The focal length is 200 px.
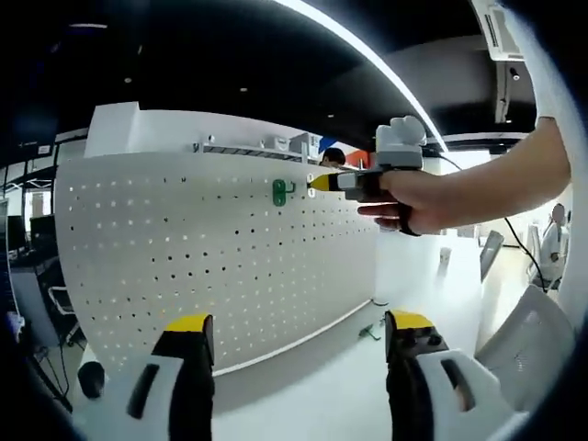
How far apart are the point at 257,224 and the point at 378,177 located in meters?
0.190

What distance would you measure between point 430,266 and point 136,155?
1093 millimetres

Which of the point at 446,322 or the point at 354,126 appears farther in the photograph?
the point at 354,126

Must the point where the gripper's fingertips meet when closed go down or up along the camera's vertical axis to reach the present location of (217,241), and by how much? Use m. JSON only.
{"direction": "up", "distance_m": 0.027}

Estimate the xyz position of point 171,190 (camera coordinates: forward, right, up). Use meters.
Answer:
(0.214, -0.165, 0.044)

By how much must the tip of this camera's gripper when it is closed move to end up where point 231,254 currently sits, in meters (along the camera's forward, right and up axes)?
(0.151, -0.094, 0.005)

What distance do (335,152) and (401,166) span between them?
173.0 cm

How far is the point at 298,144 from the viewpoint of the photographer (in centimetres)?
286.6

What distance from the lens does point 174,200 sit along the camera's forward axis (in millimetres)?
218

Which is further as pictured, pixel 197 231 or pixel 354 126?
pixel 354 126

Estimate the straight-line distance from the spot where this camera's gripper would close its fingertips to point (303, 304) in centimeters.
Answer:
27.1

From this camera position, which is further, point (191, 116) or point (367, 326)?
point (191, 116)

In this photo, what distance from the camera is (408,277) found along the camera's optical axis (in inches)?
27.59

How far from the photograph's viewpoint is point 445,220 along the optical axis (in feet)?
0.557

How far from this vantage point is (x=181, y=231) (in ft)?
0.743

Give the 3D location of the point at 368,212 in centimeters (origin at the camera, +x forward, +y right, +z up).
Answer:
(29.7, 11.5, 1.9)

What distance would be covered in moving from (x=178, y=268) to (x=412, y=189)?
31.4 centimetres

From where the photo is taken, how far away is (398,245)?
1295 mm

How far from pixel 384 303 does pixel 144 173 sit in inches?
25.41

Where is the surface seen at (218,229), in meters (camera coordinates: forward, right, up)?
(0.260, -0.112, -0.007)

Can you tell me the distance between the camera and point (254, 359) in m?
0.304

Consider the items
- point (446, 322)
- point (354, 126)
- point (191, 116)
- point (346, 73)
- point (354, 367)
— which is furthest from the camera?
point (354, 126)

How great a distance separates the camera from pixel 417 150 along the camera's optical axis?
0.202 meters

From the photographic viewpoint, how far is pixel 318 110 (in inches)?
115.66

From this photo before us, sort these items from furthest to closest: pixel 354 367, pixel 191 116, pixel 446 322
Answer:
pixel 191 116 → pixel 446 322 → pixel 354 367

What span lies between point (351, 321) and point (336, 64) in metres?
2.796

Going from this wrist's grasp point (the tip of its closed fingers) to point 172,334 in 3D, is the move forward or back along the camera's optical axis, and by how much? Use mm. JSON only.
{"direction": "back", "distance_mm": 55}
